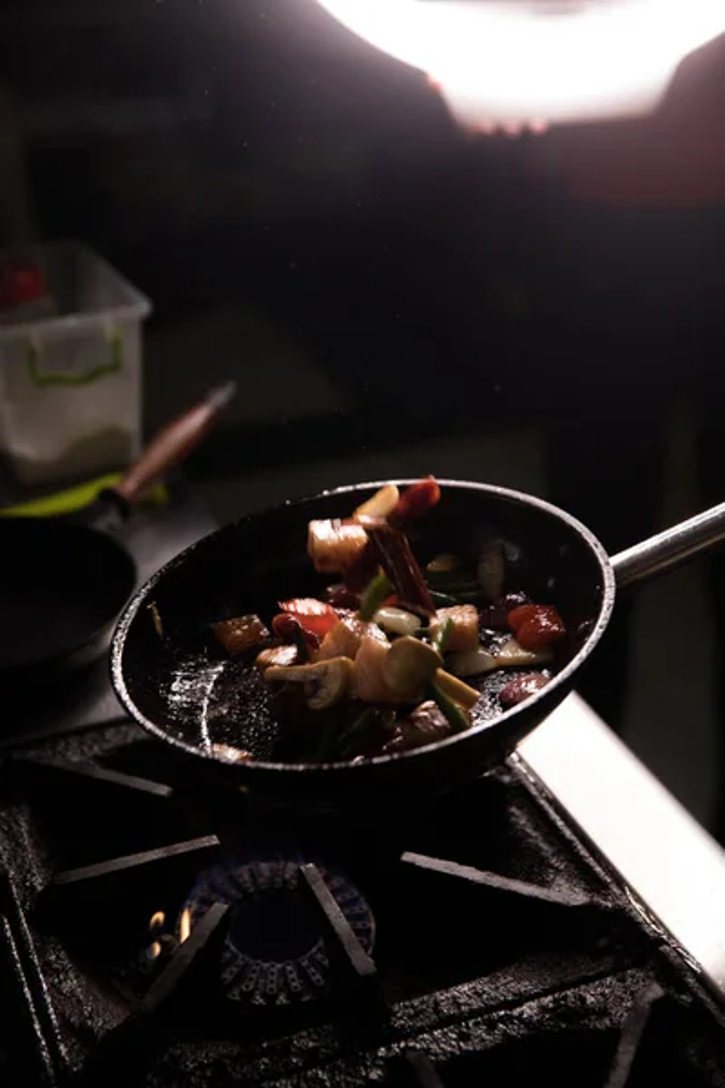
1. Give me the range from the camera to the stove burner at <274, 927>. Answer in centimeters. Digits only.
98.7
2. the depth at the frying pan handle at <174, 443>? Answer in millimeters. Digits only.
1431
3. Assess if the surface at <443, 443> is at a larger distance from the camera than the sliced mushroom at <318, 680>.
yep
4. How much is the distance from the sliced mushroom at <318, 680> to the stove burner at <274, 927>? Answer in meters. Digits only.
0.153
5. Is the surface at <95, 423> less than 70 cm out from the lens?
nope
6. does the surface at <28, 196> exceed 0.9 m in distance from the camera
yep
